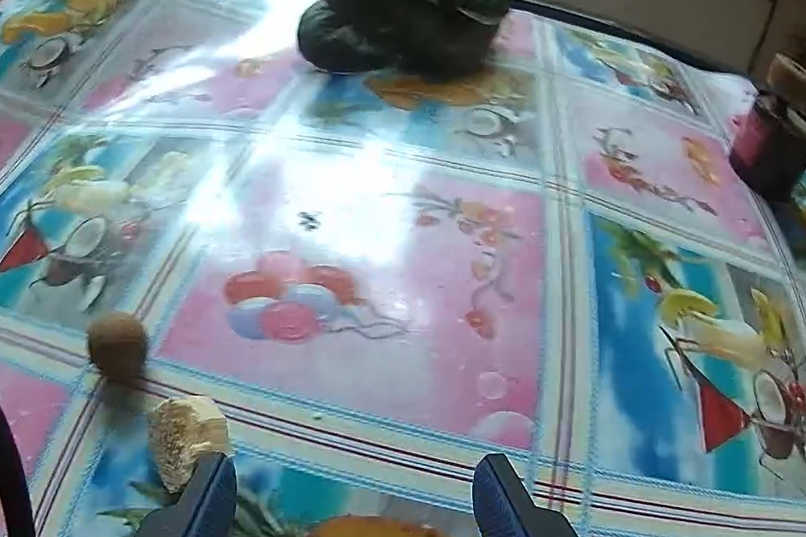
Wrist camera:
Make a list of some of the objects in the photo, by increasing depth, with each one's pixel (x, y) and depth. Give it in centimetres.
1. beige banana piece: [181, 429], 13.4 cm
2. brown round nut: [117, 342], 14.2 cm

